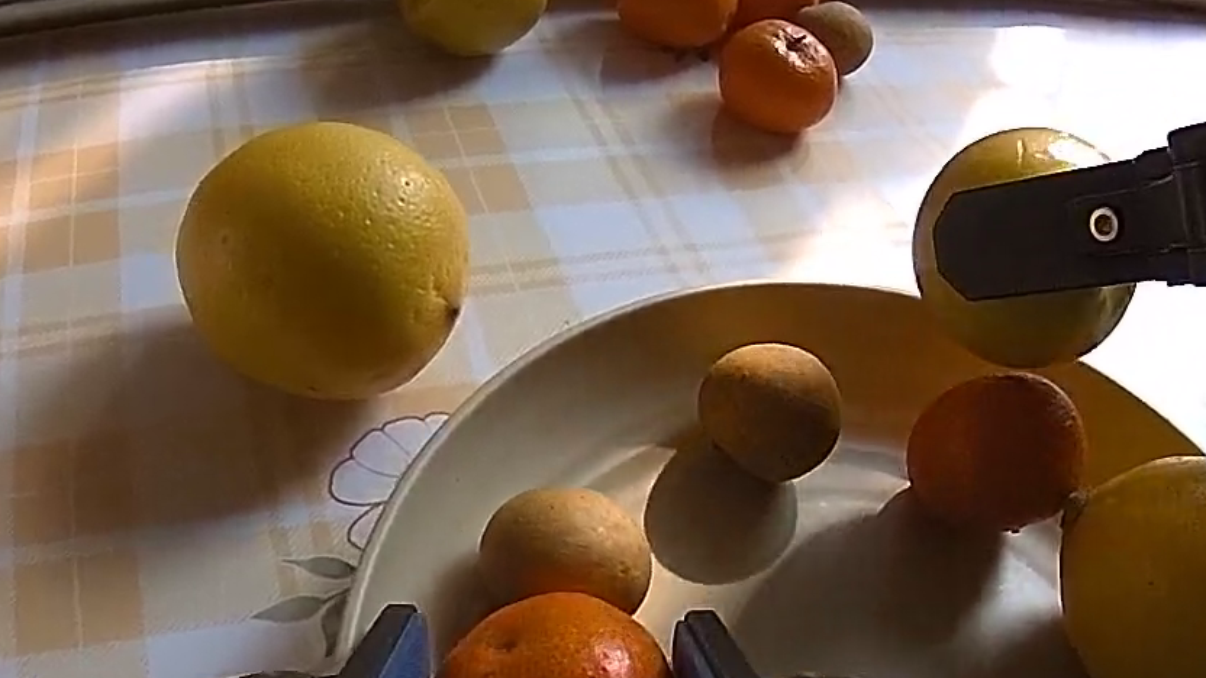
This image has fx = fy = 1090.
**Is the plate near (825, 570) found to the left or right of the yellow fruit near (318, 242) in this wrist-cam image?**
right

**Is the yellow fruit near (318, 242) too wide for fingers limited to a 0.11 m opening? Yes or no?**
no

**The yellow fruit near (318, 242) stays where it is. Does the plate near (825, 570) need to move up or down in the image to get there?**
up

